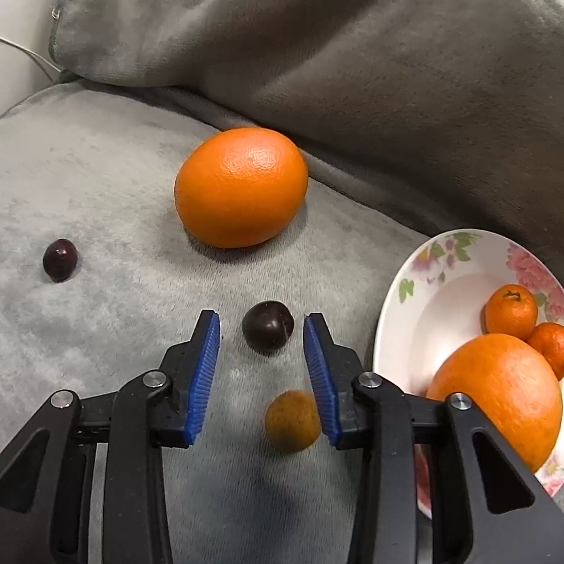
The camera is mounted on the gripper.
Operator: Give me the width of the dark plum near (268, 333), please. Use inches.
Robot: My estimate is 1.0 in.
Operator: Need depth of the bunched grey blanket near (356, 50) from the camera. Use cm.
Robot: 14.7 cm or so.
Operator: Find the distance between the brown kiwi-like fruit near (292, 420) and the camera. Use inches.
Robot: About 4.2 in.
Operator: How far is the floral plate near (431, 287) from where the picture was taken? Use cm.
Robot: Maybe 14.8 cm.
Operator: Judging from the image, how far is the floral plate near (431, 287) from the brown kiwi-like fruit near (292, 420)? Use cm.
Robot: 10.1 cm
